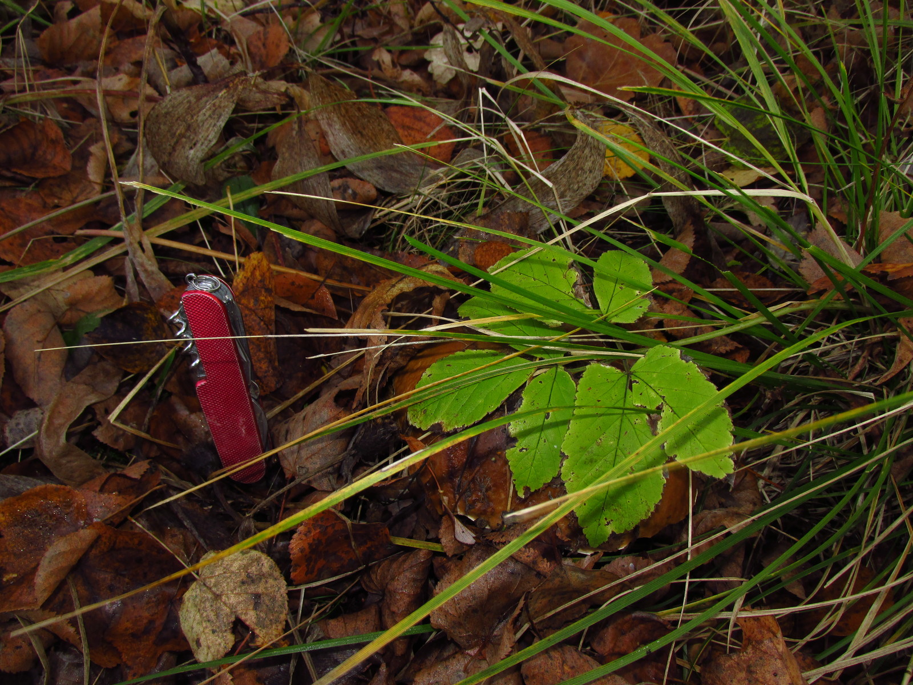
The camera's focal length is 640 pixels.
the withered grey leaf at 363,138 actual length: 8.0 centimeters
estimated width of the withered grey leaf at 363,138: 3.3 centimeters
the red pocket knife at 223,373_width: 2.3 centimeters
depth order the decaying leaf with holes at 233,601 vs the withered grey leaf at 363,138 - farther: the withered grey leaf
